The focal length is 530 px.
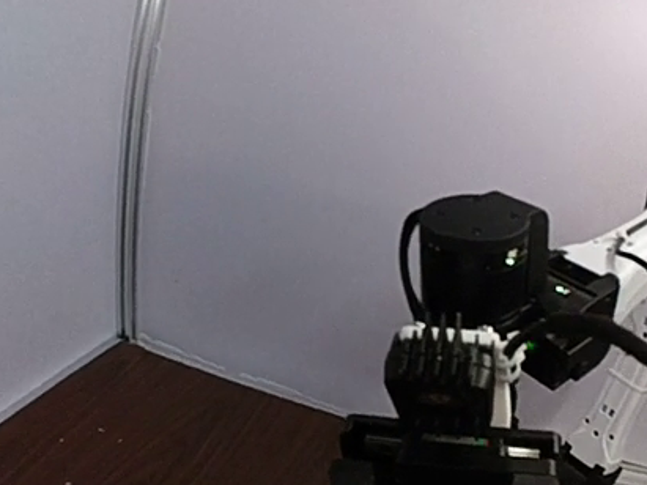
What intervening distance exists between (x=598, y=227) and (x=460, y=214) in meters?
0.493

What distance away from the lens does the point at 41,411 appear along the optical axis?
2.187 ft

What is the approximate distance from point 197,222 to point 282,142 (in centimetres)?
19.9

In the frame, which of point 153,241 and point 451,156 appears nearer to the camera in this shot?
point 451,156

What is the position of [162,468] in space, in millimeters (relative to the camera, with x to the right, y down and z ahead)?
(-210, 281, 612)

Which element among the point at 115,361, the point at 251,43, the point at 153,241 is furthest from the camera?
the point at 153,241

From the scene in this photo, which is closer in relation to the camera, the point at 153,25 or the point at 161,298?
the point at 153,25

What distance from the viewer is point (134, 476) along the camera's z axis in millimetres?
588

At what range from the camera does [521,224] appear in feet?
0.792

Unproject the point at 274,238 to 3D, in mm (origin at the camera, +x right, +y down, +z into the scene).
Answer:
(-74, -6, 810)

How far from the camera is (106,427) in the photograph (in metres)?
0.664

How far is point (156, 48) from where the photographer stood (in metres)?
0.805

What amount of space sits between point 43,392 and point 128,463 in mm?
210

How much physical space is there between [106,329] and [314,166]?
1.564 ft

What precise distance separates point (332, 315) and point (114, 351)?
385mm

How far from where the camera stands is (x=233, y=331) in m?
0.872

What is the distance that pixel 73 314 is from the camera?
800 millimetres

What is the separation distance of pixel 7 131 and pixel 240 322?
0.471 meters

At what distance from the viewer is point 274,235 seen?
0.808 metres

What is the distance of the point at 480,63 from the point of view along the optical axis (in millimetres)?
656

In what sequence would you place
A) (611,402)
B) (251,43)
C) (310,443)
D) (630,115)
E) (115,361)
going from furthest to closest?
(115,361)
(251,43)
(310,443)
(630,115)
(611,402)

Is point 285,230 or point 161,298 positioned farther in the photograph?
point 161,298

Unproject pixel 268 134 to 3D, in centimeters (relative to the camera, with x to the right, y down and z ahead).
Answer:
(-8.3, -16.0, 77.7)
